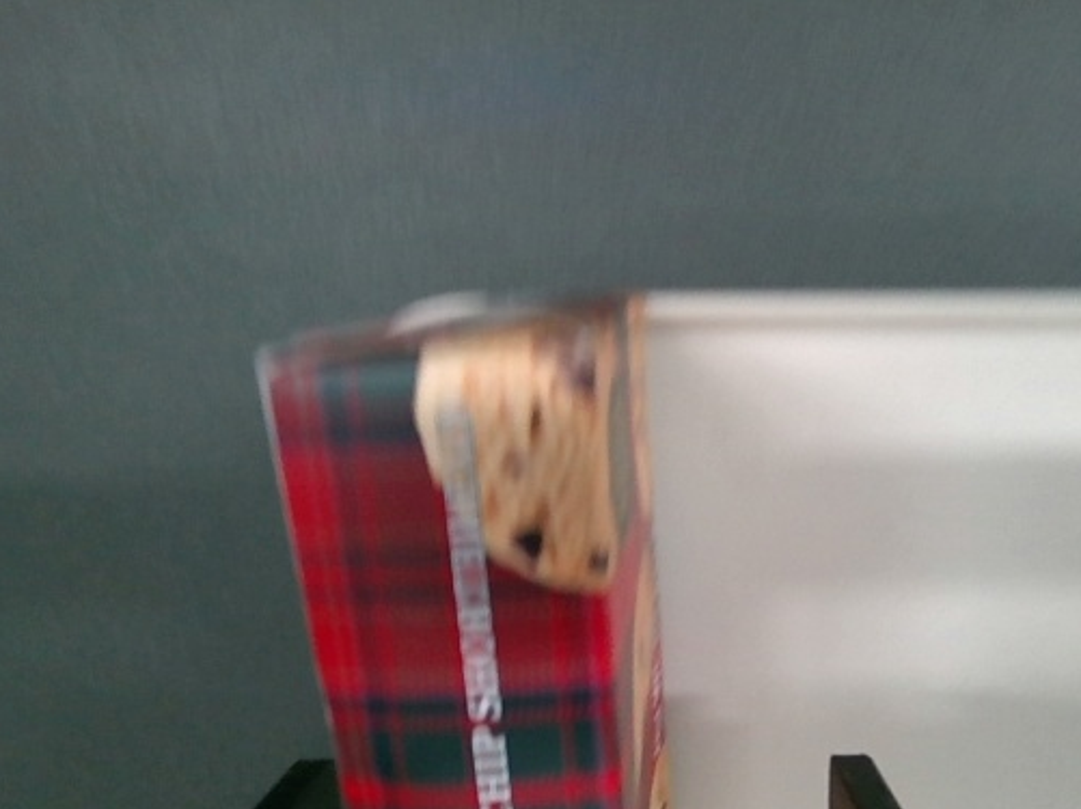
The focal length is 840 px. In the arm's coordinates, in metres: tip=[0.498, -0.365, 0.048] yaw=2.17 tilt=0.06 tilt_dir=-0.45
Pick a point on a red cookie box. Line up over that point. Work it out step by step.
Red cookie box: pixel (497, 700)
Going straight down, the gripper lands at: (578, 760)
Error right in the picture ≈ -0.003 m
Error up in the picture ≈ 0.036 m
Picture right, in the arm's axes = (cos(yaw), sin(yaw)) = (cos(2.17), sin(2.17)) = (-0.564, 0.826)
Picture up, in the arm's axes = (-sin(yaw), cos(yaw)) = (-0.826, -0.564)
Move = error right × picture right + error up × picture up = -0.003 × (-0.564, 0.826) + 0.036 × (-0.826, -0.564) = (-0.028, -0.023) m
Goal = tip + move = (0.498, -0.365) + (-0.028, -0.023) = (0.470, -0.388) m
Distance to move = √((-0.028)² + (-0.023)²) = 0.036 m
Lined up to begin with (within 0.02 m)? 0.036 ≥ 0.02, so no
